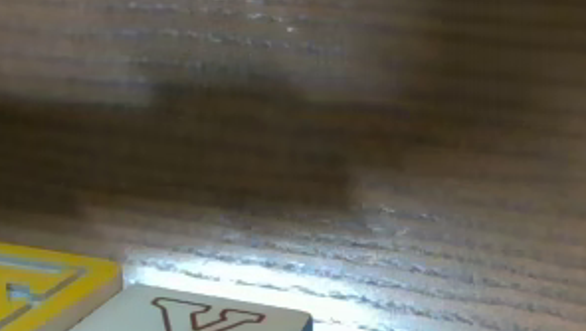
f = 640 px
| the point at (434, 312) depth (from camera) | 5.4 inches |
| the point at (345, 60) distance from viewpoint | 5.3 inches |
| dist the point at (345, 60) to the point at (141, 203) | 2.2 inches |
| the point at (256, 8) distance from lens | 5.3 inches |
| straight-line distance the point at (256, 8) to the point at (434, 312) | 2.9 inches |
| range the point at (343, 236) to the point at (468, 248) | 1.1 inches |
